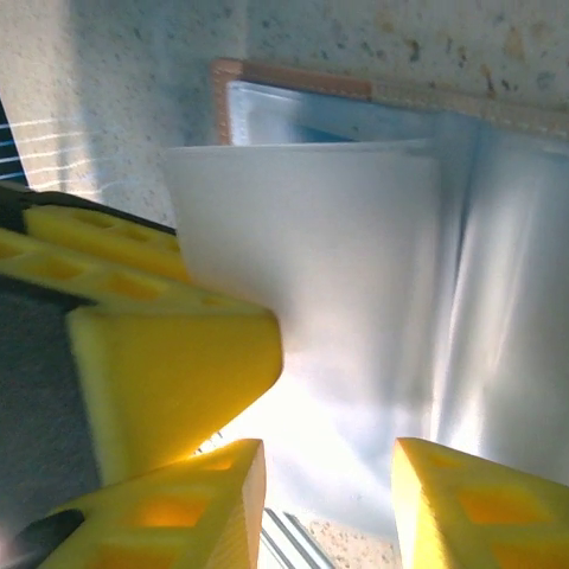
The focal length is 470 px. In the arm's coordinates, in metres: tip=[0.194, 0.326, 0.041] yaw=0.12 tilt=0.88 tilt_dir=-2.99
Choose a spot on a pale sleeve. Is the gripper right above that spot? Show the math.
Pale sleeve: at (331, 261)
Spot straight below the gripper: (398, 414)
Gap right in the picture ≈ -0.012 m
Gap up in the picture ≈ 0.037 m
Picture right, in the arm's axes = (cos(yaw), sin(yaw)) = (cos(0.12), sin(0.12)) = (0.993, 0.120)
Picture up, in the arm's axes = (-sin(yaw), cos(yaw)) = (-0.120, 0.993)
Move = gap right * picture right + gap up * picture up = -0.012 * (0.993, 0.120) + 0.037 * (-0.120, 0.993) = (-0.016, 0.035) m
Goal = tip + move = (0.194, 0.326) + (-0.016, 0.035) = (0.178, 0.361) m
Distance to move = sqrt((-0.016)^2 + 0.035^2) = 0.038 m
Lined up (within 0.02 m)? 0.038 >= 0.02, so no
